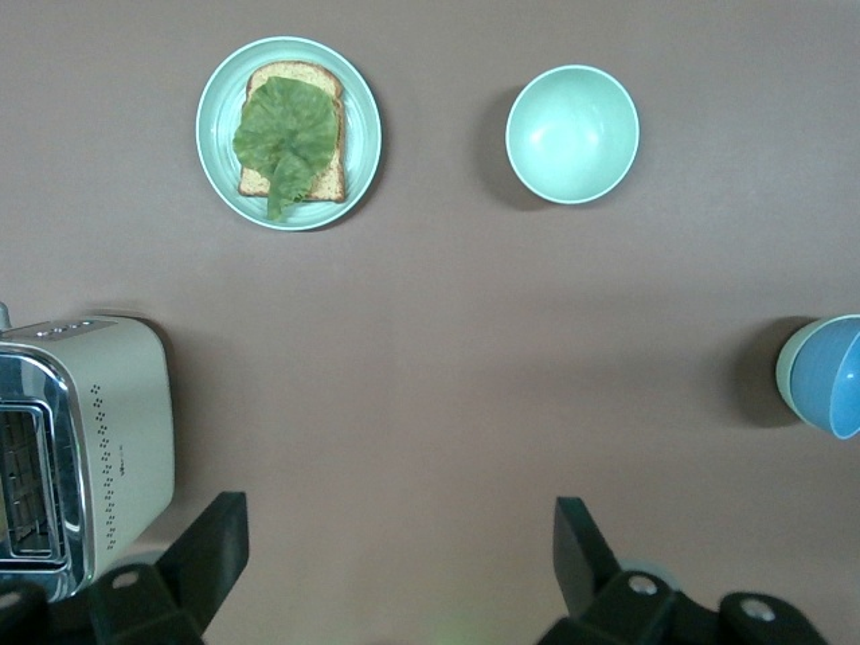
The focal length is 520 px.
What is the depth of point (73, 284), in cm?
60.6
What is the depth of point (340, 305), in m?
0.611
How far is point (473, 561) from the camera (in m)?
0.665
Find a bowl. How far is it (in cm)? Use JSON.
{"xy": [571, 135], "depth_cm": 56.8}
